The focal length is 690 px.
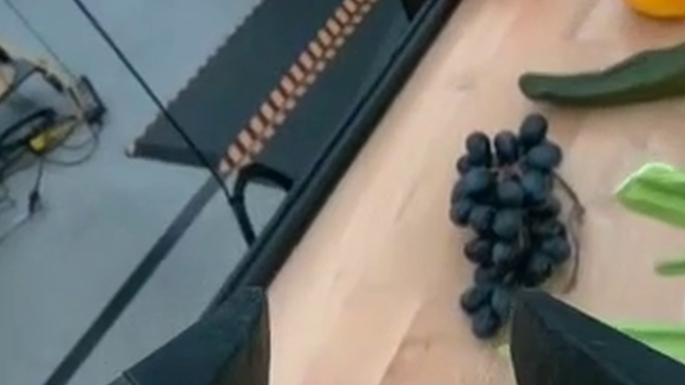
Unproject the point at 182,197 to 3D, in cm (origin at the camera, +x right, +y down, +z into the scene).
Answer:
(-47.8, 1.6, 204.3)

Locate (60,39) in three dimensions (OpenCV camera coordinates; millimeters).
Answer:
(-1347, -730, 3252)

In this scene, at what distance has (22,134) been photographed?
262.6 centimetres

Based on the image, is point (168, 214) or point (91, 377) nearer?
point (91, 377)

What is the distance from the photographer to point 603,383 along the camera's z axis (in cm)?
7.6

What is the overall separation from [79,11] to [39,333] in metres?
2.07

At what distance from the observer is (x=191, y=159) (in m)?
2.17

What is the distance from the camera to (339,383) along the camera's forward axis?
0.40 metres

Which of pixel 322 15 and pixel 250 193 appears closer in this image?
pixel 250 193

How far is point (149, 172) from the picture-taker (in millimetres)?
2210

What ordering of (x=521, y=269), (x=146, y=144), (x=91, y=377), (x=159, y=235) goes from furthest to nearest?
(x=146, y=144) → (x=159, y=235) → (x=91, y=377) → (x=521, y=269)

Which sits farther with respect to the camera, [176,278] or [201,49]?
[201,49]

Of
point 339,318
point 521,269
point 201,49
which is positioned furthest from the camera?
point 201,49

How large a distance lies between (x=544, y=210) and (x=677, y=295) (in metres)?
0.09

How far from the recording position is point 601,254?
0.40m

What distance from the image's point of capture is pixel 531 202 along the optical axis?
408mm

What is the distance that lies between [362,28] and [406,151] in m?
1.84

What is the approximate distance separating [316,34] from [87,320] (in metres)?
1.22

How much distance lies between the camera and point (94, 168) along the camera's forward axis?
2.35 meters

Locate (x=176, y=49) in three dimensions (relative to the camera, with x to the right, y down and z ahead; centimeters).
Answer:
(-66.6, -57.2, 274.8)

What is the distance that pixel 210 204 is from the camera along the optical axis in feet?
6.49

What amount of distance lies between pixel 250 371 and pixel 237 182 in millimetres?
1680
